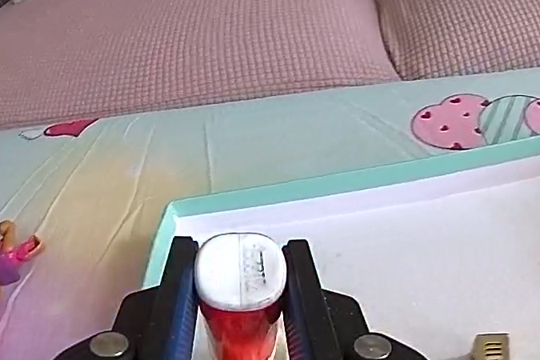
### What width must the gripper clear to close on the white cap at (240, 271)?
0.019 metres

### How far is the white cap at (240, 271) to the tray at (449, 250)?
0.182 metres

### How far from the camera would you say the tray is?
0.239 metres

